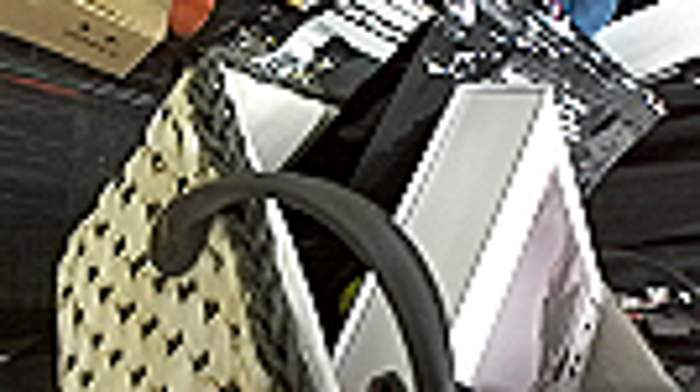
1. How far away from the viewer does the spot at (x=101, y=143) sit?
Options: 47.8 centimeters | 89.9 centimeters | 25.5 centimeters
89.9 centimeters
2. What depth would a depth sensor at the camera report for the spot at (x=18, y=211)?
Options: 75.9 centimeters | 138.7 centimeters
75.9 centimeters
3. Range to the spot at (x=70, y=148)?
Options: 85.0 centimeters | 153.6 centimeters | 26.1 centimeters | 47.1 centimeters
85.0 centimeters
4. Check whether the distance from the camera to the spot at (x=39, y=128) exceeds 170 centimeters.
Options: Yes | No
No
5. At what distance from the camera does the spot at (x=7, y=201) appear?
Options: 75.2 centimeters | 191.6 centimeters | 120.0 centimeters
75.2 centimeters
